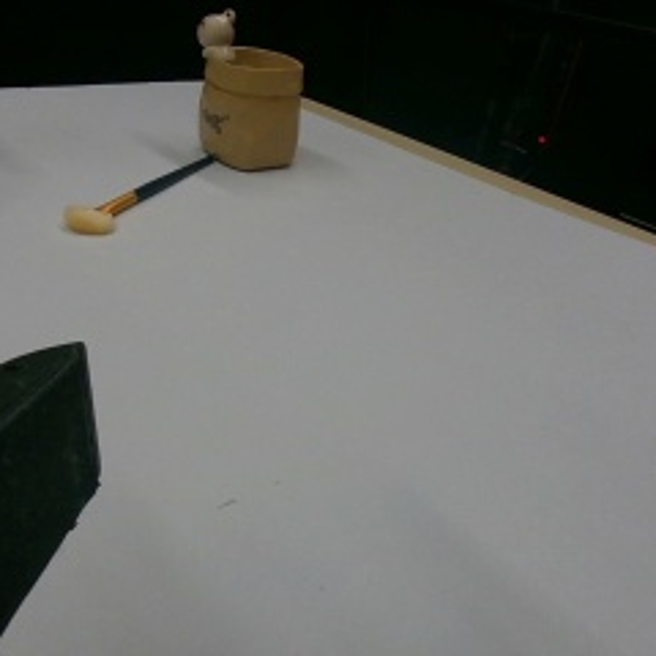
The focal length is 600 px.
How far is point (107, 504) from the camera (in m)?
0.19
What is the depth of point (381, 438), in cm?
23.2
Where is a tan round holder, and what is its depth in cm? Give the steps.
Position in the image: (252, 88)
Endpoints: (200, 104), (298, 112)
Span in pixels = sqrt((298 - 200)**2 + (112 - 104)**2) = 98 px
True span ~ 7.5 cm
Distance = focal length * true span / span in pixels = 600 * 7.5 / 98 = 45.9 cm
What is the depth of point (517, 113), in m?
1.91
